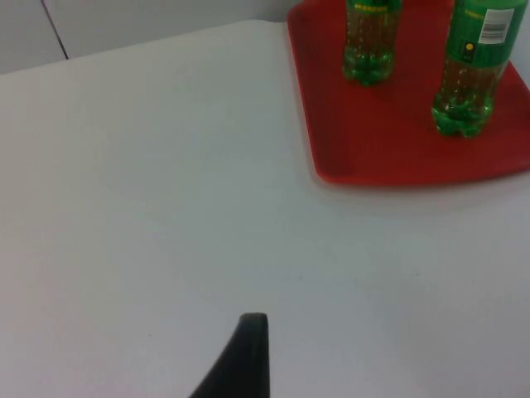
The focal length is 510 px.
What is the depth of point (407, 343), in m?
0.413
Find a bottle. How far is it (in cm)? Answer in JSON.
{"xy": [484, 25], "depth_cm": 45.4}
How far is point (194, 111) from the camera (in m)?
0.619
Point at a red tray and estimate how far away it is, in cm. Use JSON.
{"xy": [374, 136], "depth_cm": 56.6}
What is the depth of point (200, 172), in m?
0.552
